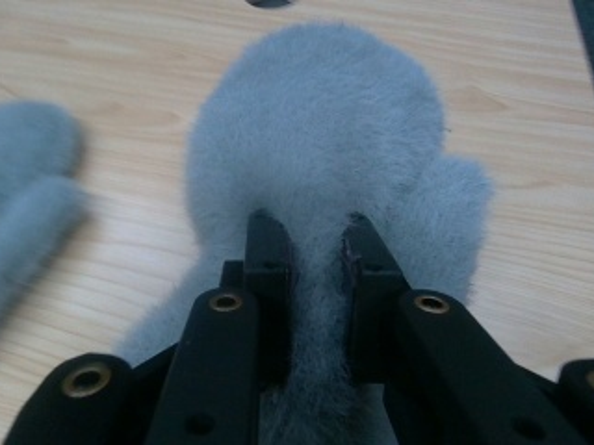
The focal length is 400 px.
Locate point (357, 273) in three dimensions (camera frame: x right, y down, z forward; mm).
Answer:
(12, 10, 80)

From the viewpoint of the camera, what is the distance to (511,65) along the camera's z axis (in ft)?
1.019

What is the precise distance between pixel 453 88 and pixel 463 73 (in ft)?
0.065

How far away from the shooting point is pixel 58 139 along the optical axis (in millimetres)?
221

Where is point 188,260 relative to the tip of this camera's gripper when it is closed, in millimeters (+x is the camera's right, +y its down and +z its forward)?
(-57, 14, 96)

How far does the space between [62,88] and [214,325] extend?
0.925 feet

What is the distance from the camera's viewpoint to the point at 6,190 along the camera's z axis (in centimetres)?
19.1

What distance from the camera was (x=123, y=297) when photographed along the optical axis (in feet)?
0.642

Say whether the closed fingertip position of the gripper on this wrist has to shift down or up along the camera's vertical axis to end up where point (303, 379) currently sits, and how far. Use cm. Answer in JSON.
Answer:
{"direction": "down", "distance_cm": 2.6}

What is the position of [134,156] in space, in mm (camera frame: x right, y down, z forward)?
(-101, -41, 244)

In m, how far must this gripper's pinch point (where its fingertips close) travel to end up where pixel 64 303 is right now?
0.144

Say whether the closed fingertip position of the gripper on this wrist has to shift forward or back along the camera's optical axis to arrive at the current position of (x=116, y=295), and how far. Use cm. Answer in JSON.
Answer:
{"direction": "forward", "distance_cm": 8.3}

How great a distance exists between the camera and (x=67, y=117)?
0.232m

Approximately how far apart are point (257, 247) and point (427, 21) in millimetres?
325

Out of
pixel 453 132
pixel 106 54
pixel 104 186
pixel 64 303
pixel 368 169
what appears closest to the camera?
pixel 368 169

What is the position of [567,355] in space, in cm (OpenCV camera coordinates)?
(12.5, 6.2, 19.6)

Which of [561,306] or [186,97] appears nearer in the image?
[561,306]

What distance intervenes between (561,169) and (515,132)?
0.036m

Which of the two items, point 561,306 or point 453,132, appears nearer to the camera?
point 561,306

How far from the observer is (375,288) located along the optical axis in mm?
78

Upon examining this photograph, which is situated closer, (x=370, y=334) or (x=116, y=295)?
(x=370, y=334)

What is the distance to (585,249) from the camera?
22.9 centimetres

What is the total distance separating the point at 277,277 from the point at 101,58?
0.292m

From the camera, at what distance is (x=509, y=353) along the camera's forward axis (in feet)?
0.641

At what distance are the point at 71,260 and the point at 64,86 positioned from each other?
5.69 inches

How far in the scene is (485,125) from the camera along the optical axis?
0.276 m

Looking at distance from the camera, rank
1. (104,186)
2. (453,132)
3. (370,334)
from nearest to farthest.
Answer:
(370,334)
(104,186)
(453,132)
